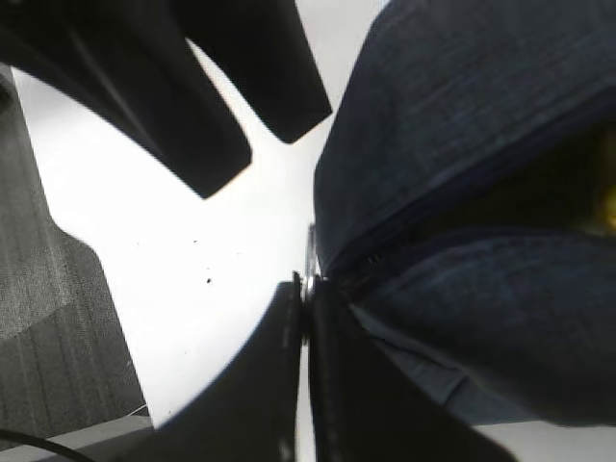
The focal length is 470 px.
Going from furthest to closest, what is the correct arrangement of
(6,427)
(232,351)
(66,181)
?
(6,427) > (66,181) > (232,351)

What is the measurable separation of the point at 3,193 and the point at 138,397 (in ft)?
2.882

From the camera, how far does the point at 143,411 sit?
3.558 feet

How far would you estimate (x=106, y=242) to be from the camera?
1.168 feet

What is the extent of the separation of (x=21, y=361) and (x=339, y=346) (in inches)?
55.49

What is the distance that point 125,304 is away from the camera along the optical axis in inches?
12.91

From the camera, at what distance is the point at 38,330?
1257 mm

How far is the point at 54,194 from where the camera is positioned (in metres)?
0.389

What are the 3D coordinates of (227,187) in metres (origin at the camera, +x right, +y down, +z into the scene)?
(-0.062, -0.020, 0.356)

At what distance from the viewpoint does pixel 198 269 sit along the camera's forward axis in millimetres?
328

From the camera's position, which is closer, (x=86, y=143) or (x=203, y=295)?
(x=203, y=295)

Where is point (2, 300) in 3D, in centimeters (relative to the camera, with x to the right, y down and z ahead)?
(-86.1, 24.5, 133.2)

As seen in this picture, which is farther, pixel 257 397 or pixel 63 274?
pixel 63 274

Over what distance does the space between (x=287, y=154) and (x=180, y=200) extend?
0.089 metres

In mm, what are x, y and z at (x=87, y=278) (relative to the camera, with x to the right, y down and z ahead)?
(-610, 179, 1300)

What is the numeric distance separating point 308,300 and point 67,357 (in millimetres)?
1298

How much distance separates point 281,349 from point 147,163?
332 mm

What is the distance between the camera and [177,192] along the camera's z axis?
364mm

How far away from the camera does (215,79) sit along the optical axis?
41.3 cm

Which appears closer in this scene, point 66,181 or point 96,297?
point 66,181

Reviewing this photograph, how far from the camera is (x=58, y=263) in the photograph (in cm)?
134.9

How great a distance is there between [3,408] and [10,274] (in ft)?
1.242

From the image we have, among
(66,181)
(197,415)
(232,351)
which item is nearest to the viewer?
(197,415)
